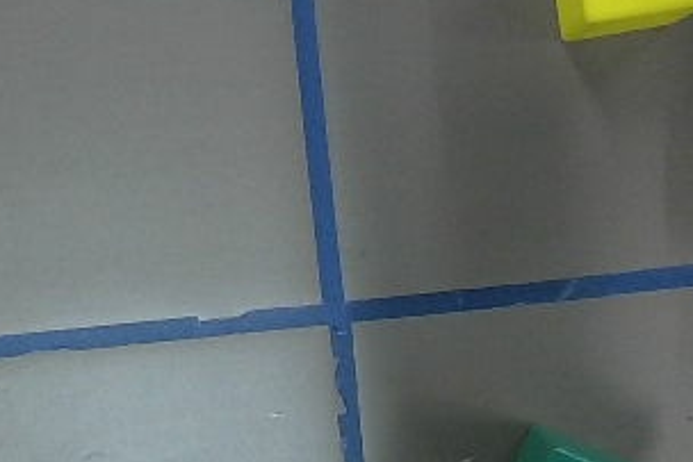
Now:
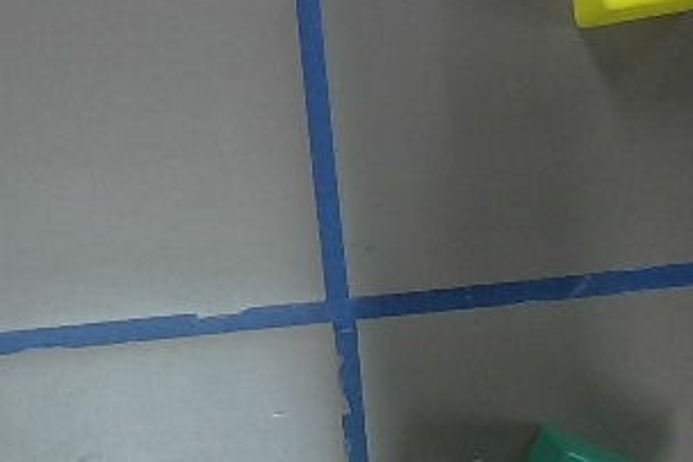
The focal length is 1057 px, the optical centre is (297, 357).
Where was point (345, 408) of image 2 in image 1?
[341, 408]
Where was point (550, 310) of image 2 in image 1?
[539, 313]
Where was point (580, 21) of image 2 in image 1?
[564, 35]
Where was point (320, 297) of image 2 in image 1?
[316, 300]
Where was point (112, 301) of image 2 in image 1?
[116, 305]
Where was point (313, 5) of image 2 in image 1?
[309, 20]
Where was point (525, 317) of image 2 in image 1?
[514, 319]
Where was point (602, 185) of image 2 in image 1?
[588, 192]
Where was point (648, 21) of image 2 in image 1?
[630, 35]
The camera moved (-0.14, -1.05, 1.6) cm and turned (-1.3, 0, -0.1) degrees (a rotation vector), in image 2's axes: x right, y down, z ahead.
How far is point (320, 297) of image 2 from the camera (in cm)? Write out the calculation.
Match in image 1: (316, 300)
Lens distortion: small
Corrected for the turn = (316, 300) rotated by (1.3, 0, 0.1) degrees = (316, 276)
Disparity in y = 276 - 297 = -21 px
Pixels from centre = 276 - 357 = -81 px
Depth = (focal length * move down - pixels from centre * move ahead) / disparity = (1057 * (-1.05) - (-81) * 1.6) / (-21) = (-1109.85 - (-129.6)) / (-21) = -980.25 / (-21) = 46.7 cm
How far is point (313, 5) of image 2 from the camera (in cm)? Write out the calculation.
Match in image 1: (309, 20)
Lens distortion: small
Corrected for the turn = (309, 20) rotated by (1.3, 0, 0.1) degrees = (310, -7)
Disparity in y = -7 - 5 = -12 px
Pixels from centre = -7 - 357 = -364 px
Depth = (focal length * move down - pixels from centre * move ahead) / disparity = (1057 * (-1.05) - (-364) * 1.6) / (-12) = (-1109.85 - (-582.4)) / (-12) = -527.45 / (-12) = 44.0 cm
